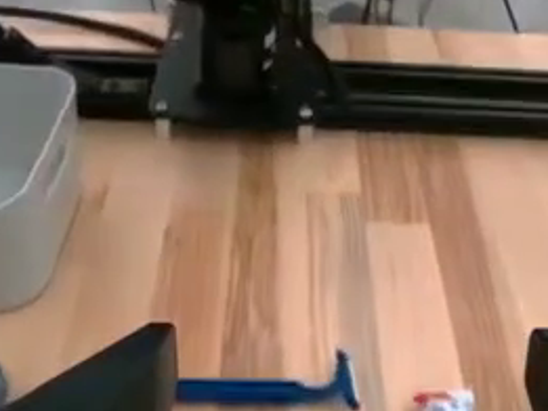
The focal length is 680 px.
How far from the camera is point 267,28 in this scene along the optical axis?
49.5cm

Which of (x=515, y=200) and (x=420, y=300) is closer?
(x=420, y=300)

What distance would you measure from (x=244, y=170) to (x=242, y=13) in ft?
0.363

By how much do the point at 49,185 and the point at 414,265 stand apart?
22.5cm

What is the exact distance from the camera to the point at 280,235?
0.447 meters

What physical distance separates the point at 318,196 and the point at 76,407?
409 millimetres

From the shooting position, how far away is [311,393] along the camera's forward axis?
0.350m

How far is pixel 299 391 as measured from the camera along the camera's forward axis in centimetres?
35.0

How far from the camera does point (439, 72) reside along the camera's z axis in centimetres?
57.8

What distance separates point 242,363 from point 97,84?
10.76 inches

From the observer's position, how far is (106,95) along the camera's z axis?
53.2 centimetres

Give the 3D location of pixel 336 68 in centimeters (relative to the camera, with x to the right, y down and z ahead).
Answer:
(5.3, -11.3, 56.9)

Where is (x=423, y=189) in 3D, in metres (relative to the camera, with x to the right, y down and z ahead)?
(0.107, -0.011, 0.489)

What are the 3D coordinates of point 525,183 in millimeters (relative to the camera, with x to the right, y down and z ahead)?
(186, -16, 497)

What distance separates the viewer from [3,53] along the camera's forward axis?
0.499 metres

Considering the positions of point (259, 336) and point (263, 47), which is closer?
point (259, 336)

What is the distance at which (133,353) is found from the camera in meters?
0.092

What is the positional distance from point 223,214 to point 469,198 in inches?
6.88

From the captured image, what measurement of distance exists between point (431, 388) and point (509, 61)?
14.89 inches

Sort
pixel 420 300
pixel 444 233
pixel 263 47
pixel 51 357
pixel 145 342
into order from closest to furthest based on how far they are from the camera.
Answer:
pixel 145 342
pixel 51 357
pixel 420 300
pixel 444 233
pixel 263 47

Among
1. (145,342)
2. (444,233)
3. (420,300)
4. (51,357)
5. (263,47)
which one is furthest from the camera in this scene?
(263,47)

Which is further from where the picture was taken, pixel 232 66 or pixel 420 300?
pixel 232 66

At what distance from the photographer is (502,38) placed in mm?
662
